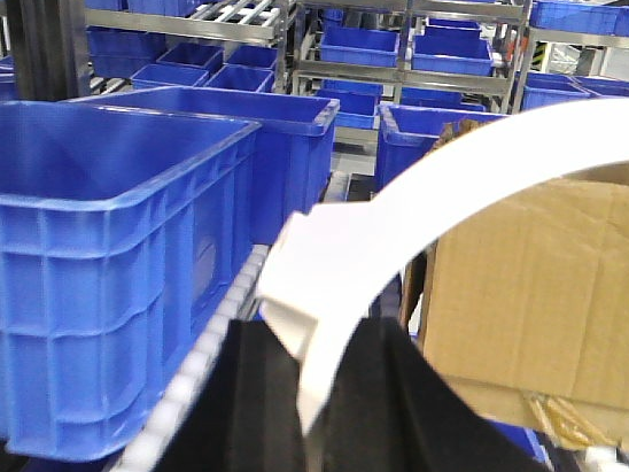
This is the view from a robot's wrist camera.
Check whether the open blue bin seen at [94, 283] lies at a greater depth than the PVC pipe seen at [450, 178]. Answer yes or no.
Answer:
Yes
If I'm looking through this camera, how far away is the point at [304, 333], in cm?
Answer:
Approximately 9.5 cm
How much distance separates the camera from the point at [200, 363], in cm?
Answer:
Approximately 49.4 cm
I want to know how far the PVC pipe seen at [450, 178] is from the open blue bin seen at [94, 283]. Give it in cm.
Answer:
Approximately 25.7 cm
